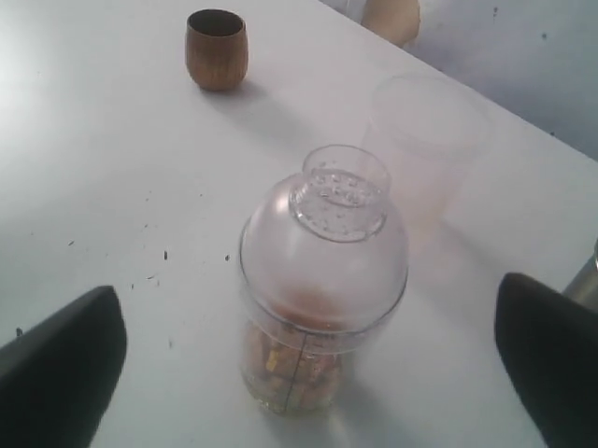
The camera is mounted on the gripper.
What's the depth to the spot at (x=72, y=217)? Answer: About 41.7 cm.
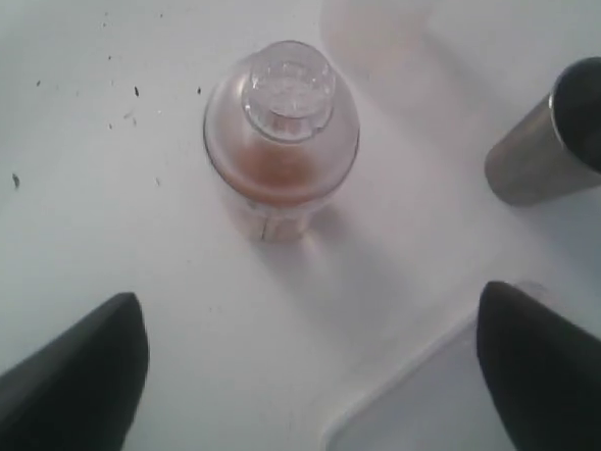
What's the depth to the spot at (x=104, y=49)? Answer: About 43.1 cm.
